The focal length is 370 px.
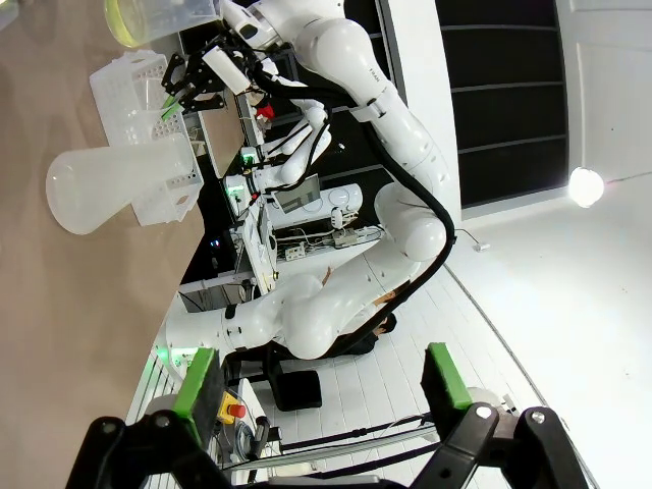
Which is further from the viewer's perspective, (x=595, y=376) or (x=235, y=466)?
(x=595, y=376)

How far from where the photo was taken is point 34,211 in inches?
11.86

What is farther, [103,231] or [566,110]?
[566,110]

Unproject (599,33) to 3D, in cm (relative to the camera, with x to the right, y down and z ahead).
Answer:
(367.2, -290.6, 327.5)

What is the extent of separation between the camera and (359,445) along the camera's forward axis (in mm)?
848

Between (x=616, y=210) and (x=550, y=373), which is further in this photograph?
(x=616, y=210)

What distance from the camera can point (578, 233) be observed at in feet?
13.281

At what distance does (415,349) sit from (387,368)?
1.046 feet

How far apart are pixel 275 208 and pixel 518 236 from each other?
3110 mm

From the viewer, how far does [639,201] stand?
12.074 ft

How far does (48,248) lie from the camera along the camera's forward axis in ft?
1.042

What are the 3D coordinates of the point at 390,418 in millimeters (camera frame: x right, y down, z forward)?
(508, 1275, 2593)

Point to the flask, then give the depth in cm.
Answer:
(118, 188), 36.7 cm

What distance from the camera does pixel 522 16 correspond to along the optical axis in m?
3.845

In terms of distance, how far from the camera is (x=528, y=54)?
4.102 metres

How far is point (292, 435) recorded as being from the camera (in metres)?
2.601

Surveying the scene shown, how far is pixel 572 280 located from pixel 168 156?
13.624 ft

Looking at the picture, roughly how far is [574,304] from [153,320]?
3772 millimetres
